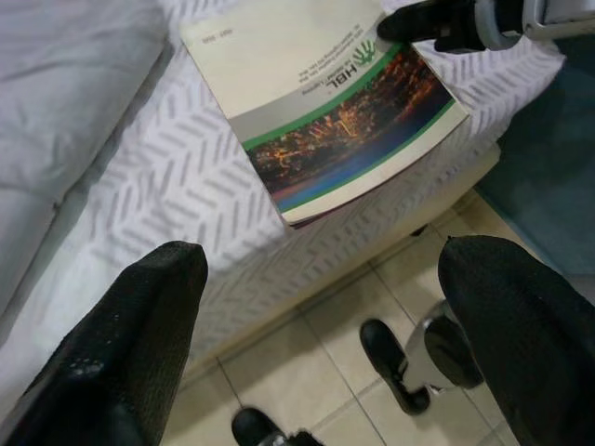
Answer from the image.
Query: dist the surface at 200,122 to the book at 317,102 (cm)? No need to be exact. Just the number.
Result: 12
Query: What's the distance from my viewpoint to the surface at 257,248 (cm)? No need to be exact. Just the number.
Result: 36
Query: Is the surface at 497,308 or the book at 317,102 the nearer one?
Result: surface at 497,308
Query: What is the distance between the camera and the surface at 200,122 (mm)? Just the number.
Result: 369
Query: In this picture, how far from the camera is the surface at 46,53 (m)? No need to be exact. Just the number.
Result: 0.32
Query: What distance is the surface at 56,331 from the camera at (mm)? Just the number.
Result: 292
